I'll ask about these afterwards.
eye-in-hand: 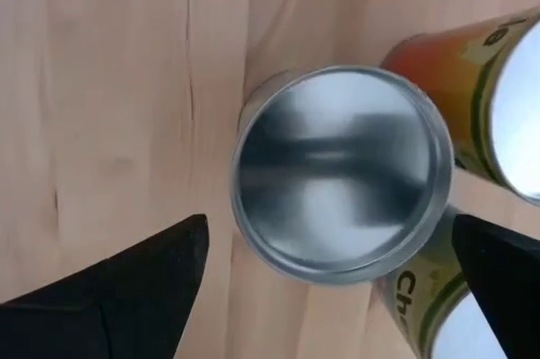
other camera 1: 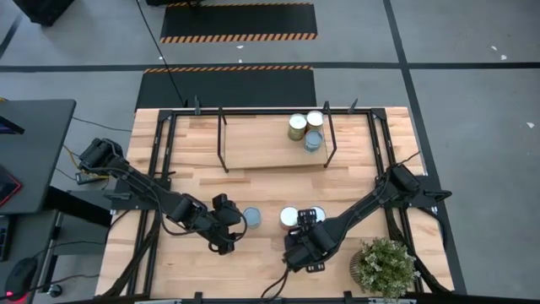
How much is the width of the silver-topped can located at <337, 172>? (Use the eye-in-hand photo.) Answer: 2.6 inches
